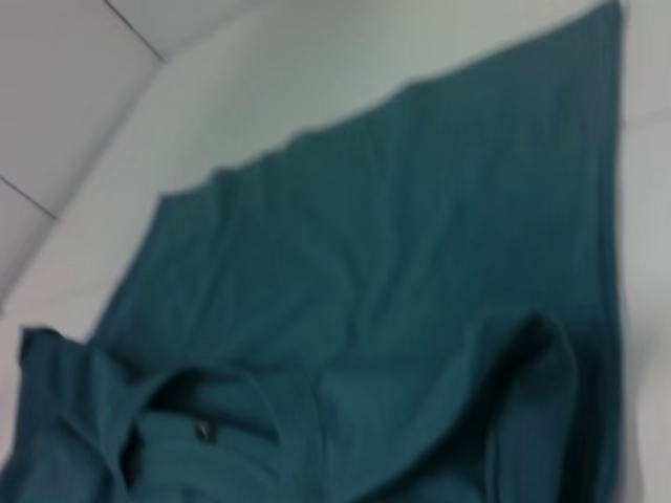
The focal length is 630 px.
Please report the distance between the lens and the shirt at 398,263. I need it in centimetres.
41.1 centimeters

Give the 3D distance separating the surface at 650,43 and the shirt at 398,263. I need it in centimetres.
20.8 centimeters

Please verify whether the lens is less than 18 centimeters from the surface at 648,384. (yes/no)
No

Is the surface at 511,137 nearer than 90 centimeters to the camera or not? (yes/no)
Yes

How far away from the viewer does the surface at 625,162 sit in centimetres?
35.5 centimeters

